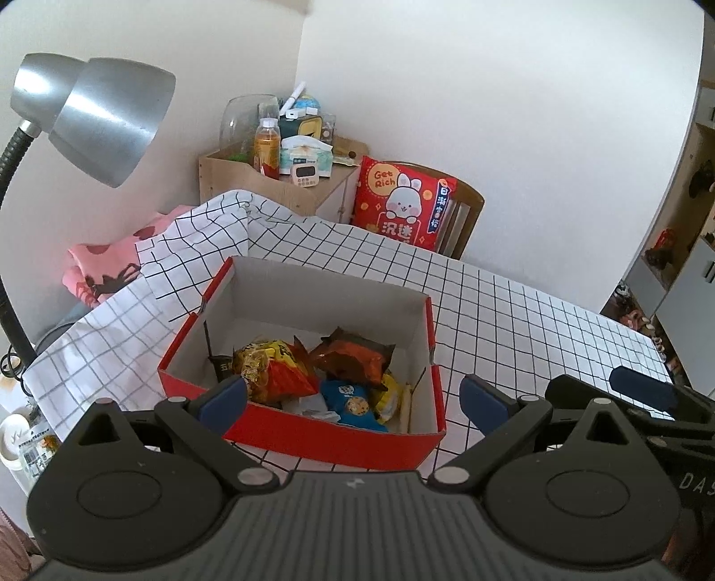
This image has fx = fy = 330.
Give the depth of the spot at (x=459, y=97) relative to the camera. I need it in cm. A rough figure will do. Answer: 85 cm
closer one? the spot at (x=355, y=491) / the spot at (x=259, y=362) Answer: the spot at (x=355, y=491)
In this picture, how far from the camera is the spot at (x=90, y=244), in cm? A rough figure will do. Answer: 42 cm
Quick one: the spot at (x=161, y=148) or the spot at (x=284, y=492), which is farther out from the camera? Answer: the spot at (x=161, y=148)
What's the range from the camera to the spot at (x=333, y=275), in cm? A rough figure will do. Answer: 38 cm
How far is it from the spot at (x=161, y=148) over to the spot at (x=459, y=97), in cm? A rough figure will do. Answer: 83 cm
